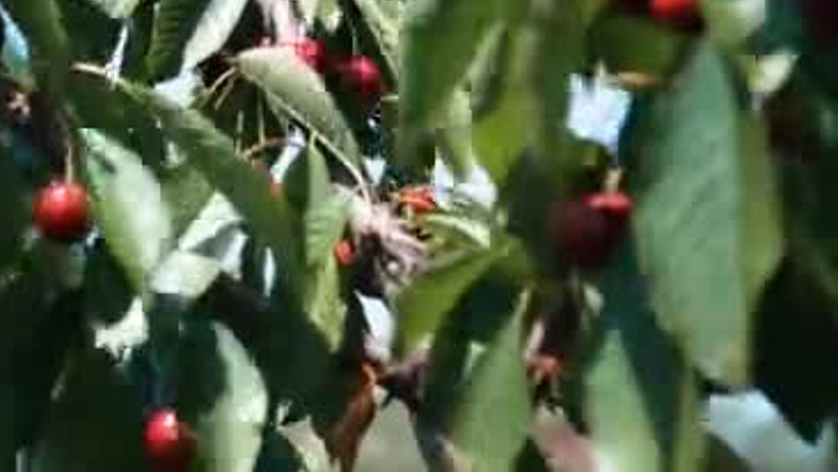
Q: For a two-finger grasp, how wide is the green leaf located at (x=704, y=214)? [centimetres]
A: 3.9
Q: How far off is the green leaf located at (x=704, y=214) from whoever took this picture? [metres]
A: 1.205
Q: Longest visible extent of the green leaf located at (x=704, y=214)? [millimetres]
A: 90
